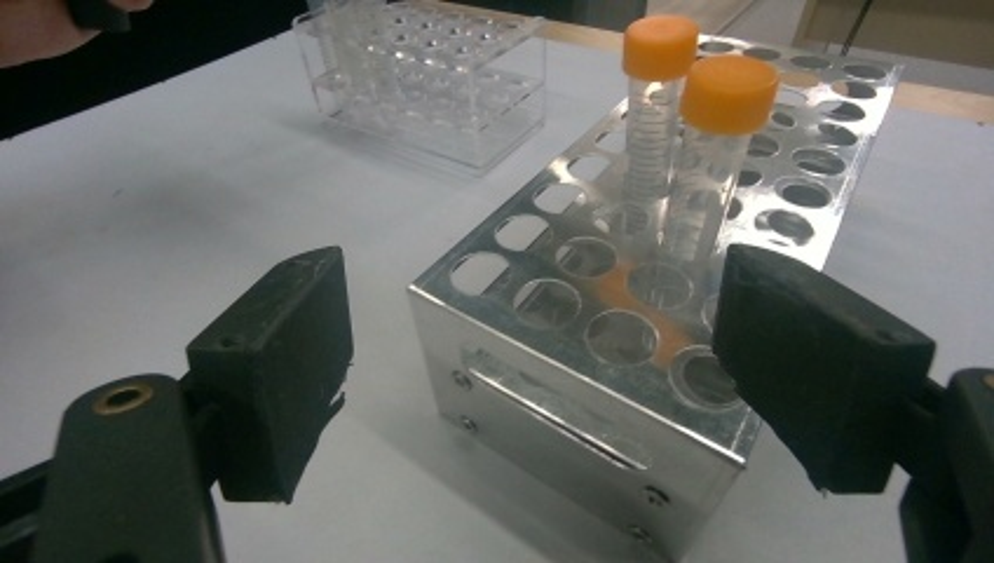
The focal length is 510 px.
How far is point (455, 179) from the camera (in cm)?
32.7
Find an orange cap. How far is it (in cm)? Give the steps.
Location: (659, 36)
Endpoints: (624, 49), (695, 49)
Size in the image = 695 - 624 = 71 px
True size ≈ 1.9 cm
Depth = focal length × true size / size in the image = 510 × 1.9 / 71 = 13.6 cm
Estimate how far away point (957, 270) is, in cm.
24.8
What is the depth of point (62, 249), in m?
0.297
